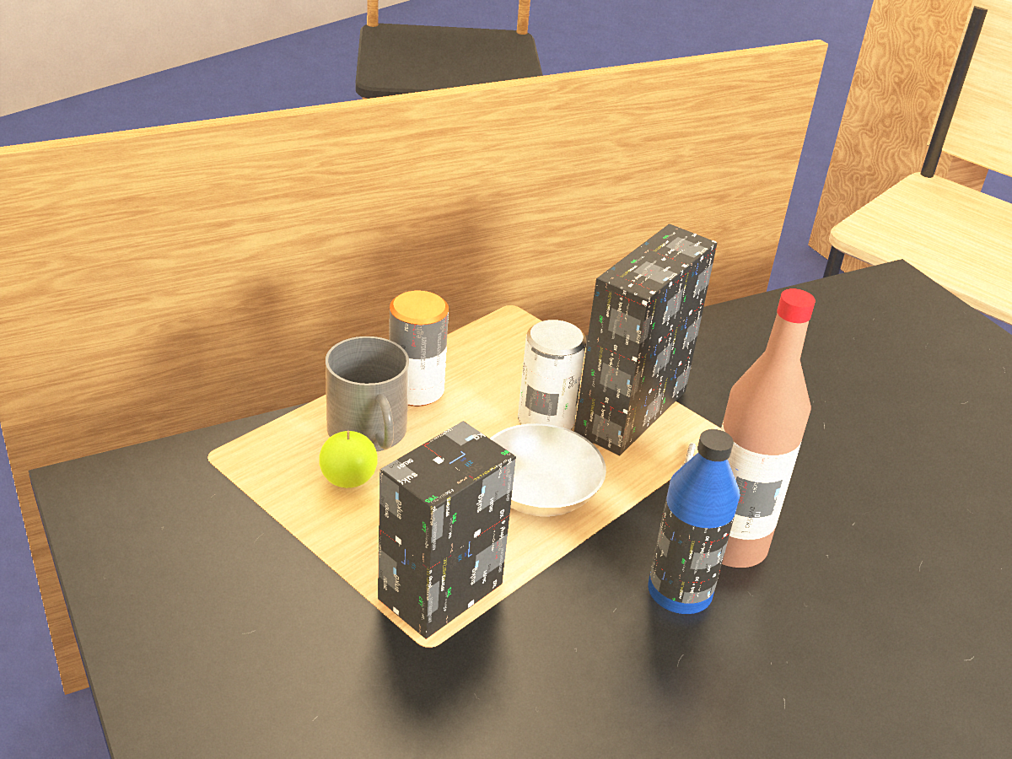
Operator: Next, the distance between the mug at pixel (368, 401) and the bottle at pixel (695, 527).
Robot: Approx. 38.1 cm.
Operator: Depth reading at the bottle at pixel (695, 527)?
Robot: Approx. 104.9 cm.
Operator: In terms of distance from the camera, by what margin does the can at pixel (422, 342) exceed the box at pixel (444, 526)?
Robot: Approx. 28.9 cm.
